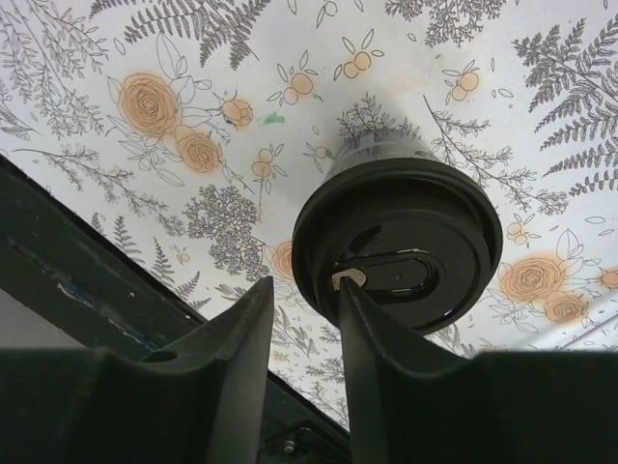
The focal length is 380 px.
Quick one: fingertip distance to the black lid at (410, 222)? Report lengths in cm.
~4.7 cm
